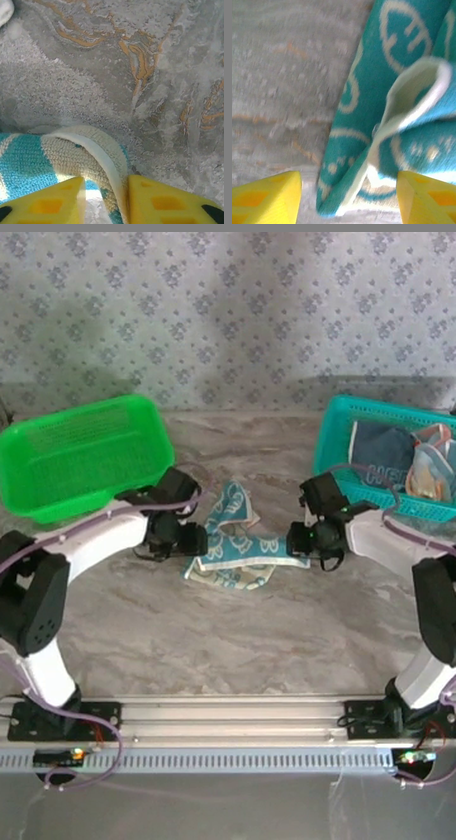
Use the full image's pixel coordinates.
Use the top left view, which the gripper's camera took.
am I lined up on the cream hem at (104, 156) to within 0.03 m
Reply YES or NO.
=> YES
